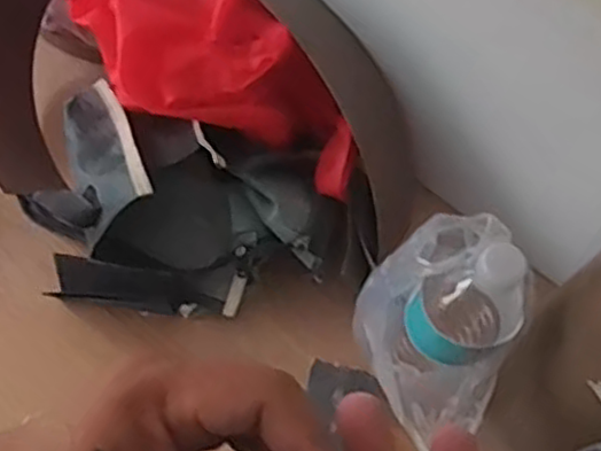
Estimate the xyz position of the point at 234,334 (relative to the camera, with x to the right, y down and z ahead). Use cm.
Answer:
(-6.2, 10.1, 73.2)

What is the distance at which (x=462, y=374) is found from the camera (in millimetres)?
622

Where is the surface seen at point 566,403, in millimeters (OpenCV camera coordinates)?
(198, 133, 608)

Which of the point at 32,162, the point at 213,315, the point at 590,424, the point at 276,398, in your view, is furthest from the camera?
the point at 32,162

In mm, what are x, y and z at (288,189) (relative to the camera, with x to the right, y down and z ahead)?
(-11, -33, 726)

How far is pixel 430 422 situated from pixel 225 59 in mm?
343

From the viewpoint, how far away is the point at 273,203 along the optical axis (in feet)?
2.350

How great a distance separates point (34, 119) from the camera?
81.1cm

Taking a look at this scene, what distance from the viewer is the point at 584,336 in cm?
56.3

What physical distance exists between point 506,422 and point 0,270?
1.609ft

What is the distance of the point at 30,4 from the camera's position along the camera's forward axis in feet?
2.572

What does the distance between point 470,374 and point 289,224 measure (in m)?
0.205

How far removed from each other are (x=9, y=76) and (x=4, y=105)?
0.100 feet

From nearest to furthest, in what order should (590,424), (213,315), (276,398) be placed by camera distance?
1. (276,398)
2. (590,424)
3. (213,315)

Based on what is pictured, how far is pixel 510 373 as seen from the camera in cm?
70.8

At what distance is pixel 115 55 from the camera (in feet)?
2.152

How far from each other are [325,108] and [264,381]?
0.503 meters

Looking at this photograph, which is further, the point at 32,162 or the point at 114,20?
the point at 32,162

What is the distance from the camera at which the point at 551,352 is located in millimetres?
614

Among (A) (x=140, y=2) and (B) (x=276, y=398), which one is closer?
(B) (x=276, y=398)

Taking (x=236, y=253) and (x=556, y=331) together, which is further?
(x=236, y=253)

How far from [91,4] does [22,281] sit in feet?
0.882

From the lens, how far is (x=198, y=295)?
717mm
